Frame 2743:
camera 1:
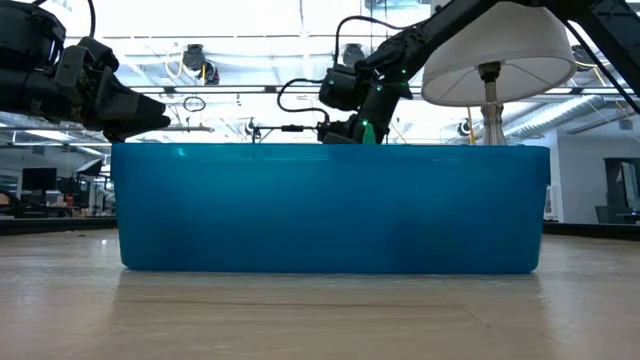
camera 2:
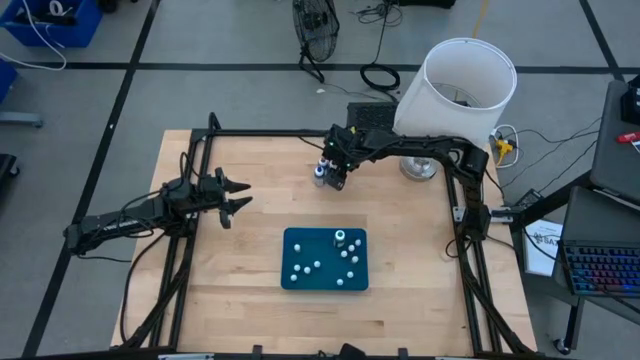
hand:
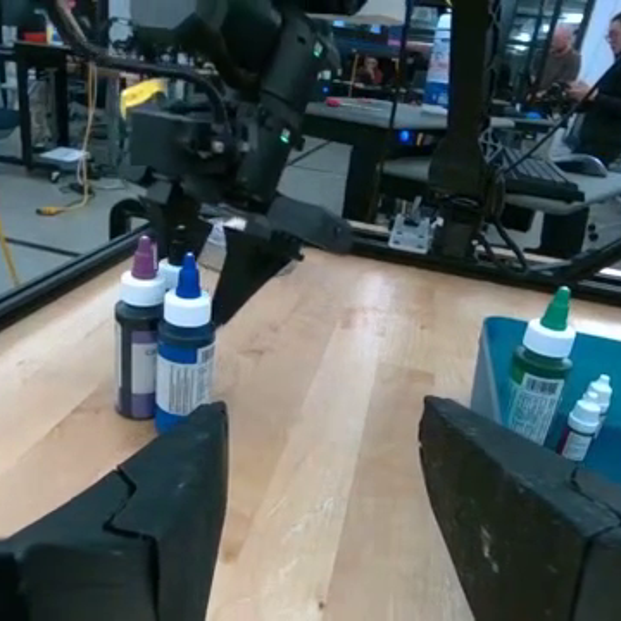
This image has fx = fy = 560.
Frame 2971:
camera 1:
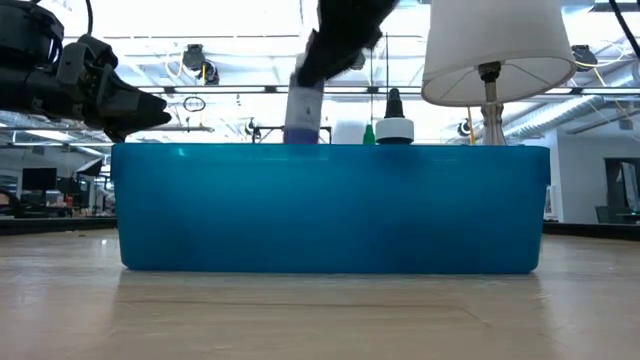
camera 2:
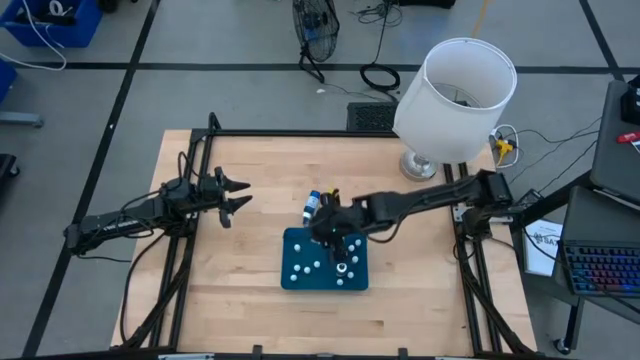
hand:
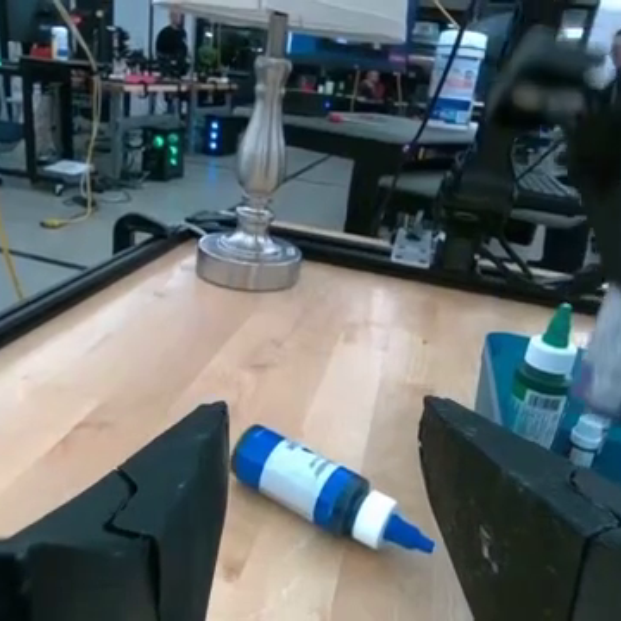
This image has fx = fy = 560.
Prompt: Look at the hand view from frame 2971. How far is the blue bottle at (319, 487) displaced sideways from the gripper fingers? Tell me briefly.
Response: Something like 1.7 centimetres right.

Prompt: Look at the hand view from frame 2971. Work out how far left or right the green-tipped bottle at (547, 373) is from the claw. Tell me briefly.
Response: Maybe 15.3 centimetres right.

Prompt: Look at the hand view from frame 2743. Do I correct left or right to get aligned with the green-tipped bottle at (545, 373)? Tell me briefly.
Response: It's right for the green-tipped bottle at (545, 373).

